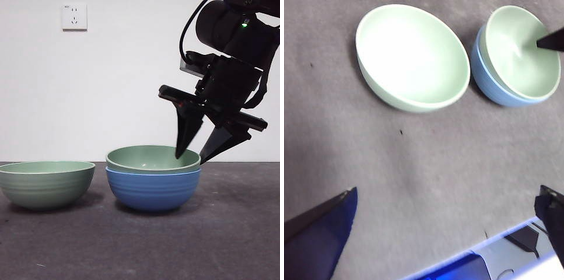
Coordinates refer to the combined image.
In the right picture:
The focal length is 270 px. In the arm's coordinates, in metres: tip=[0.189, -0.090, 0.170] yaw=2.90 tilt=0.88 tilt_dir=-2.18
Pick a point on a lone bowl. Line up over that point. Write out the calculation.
Lone bowl: pixel (412, 56)
Spot straight below the gripper: (381, 234)
Offset right in the picture ≈ 0.015 m
Offset up in the picture ≈ 0.228 m
Picture right, in the arm's axes = (cos(yaw), sin(yaw)) = (cos(2.90), sin(2.90)) = (-0.971, 0.239)
Picture up, in the arm's axes = (-sin(yaw), cos(yaw)) = (-0.239, -0.971)
Move = offset right × picture right + offset up × picture up = 0.015 × (-0.971, 0.239) + 0.228 × (-0.239, -0.971) = (-0.069, -0.218) m
Target = tip + move = (0.189, -0.090) + (-0.069, -0.218) = (0.120, -0.308) m
Distance to move = √((-0.069)² + (-0.218)²) = 0.229 m
Already lined up (within 0.02 m)? 0.229 ≥ 0.02, so no
